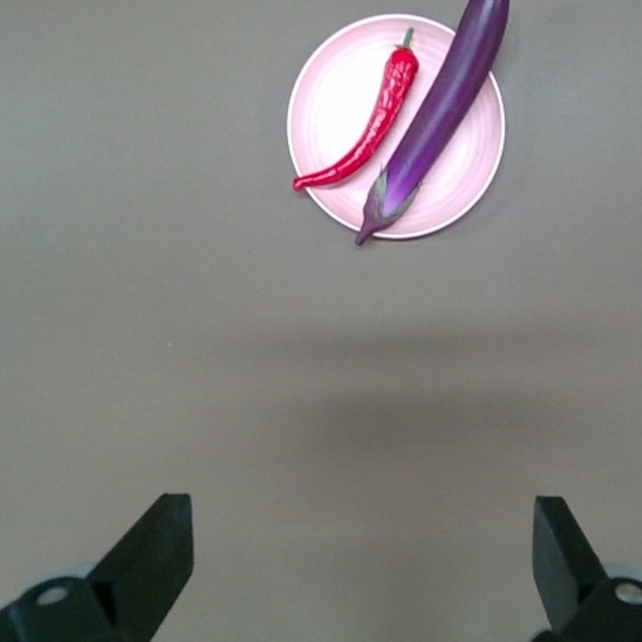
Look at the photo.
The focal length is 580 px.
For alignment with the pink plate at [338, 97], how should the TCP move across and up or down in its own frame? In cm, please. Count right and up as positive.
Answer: [-5.0, 20.8]
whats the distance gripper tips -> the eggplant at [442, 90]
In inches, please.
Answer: 15.8
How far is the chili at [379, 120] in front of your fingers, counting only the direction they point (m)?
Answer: 0.371
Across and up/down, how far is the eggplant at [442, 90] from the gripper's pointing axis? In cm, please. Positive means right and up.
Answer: [4.4, 20.2]
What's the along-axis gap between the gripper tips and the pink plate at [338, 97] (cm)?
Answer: 39.4
